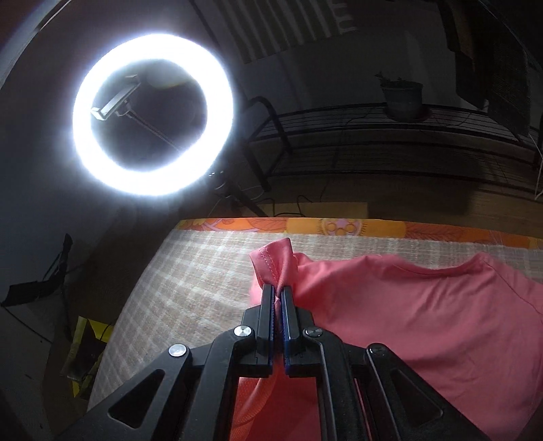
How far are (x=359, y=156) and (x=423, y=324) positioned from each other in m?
0.838

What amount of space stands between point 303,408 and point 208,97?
35.9 centimetres

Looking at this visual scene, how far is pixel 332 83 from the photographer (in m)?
0.834

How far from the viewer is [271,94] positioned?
3.316 ft

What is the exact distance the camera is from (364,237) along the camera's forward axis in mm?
217

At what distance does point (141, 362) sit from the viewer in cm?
23.2

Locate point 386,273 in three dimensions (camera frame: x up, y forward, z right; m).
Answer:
(-0.036, 0.172, 0.106)

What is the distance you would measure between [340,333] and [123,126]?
351 mm

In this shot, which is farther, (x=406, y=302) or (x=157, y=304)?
(x=157, y=304)

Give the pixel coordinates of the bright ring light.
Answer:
(153, 115)

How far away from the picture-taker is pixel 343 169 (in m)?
0.805

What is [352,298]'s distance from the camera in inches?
6.81

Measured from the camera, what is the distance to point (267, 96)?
1034 millimetres

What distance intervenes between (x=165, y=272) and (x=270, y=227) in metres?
0.220

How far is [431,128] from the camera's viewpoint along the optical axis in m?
0.439

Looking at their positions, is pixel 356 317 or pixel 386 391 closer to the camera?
pixel 386 391

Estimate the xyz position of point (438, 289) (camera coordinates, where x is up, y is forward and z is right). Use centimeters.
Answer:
(-5.0, 14.1, 15.1)

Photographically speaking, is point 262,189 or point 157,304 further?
point 262,189
